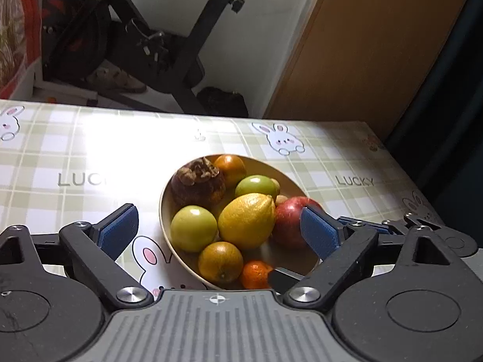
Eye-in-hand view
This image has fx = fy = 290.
In camera directions, the apple @ [286, 232] must be moved to the lemon @ [246, 221] by 0.04 m to the left, 0.02 m up and 0.02 m back.
Seen from the camera, the offset of the tan bowl @ [299, 261] from the lemon @ [246, 221] is 0.06 m to the right, 0.06 m down and 0.03 m forward.
